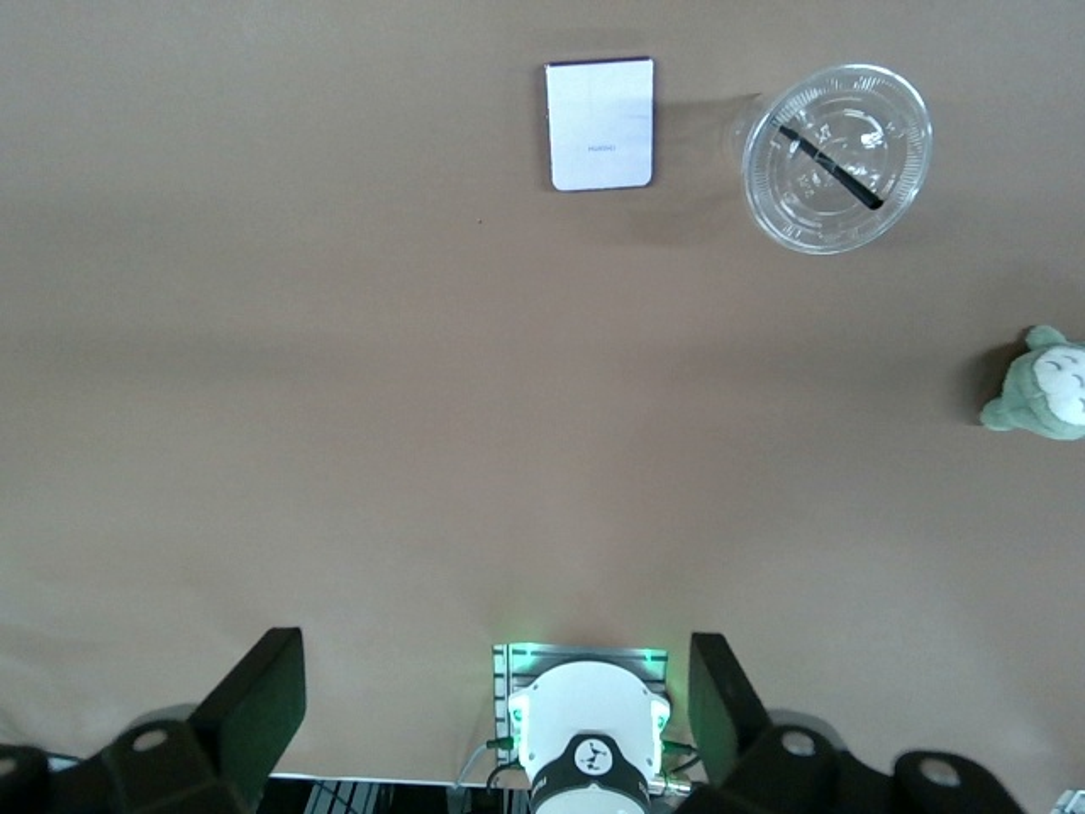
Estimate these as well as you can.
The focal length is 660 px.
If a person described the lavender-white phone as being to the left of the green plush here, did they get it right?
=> yes
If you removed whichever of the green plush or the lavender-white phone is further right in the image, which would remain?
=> the lavender-white phone
